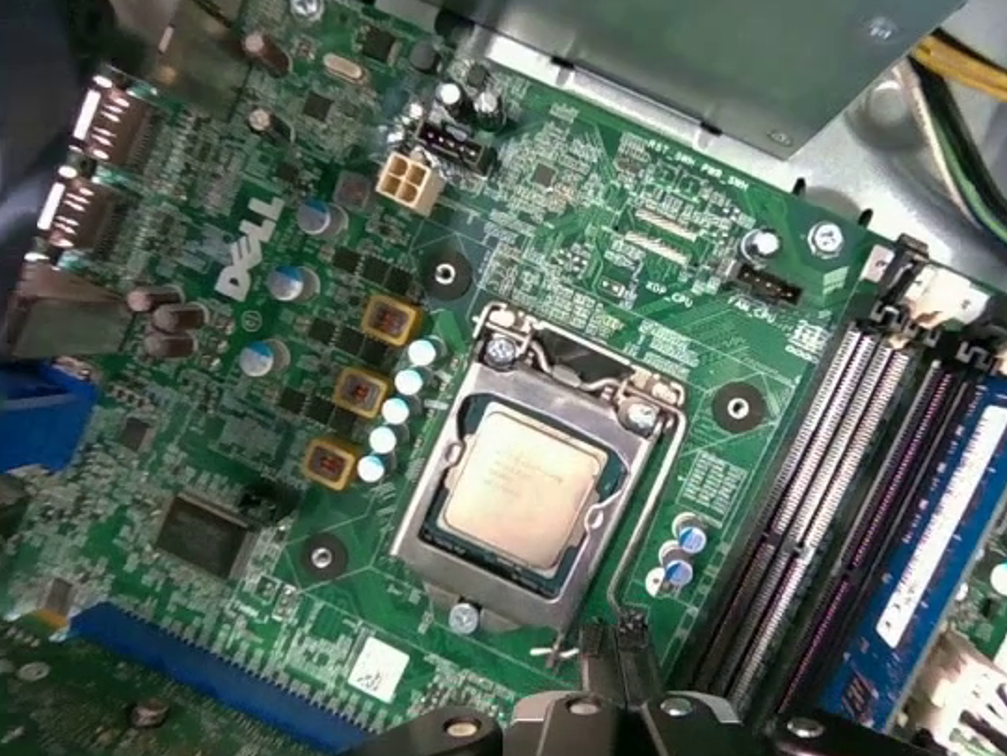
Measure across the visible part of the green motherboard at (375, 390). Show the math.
True size ≈ 17.7 cm
Opposite edges: (64, 261), (741, 543)
Size in pixels = √((741 - 64)² + (543 - 261)²) = 733 px
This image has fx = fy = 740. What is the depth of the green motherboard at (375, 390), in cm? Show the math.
Distance from the camera = focal length × true size / size in pixels = 740 × 17.7 / 733 = 17.9 cm
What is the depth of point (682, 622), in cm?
17.5
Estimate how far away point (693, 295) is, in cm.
17.2
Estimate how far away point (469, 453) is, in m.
0.171
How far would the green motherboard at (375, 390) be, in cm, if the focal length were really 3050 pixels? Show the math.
Distance from the camera = focal length × true size / size in pixels = 3050 × 17.7 / 733 = 73.6 cm
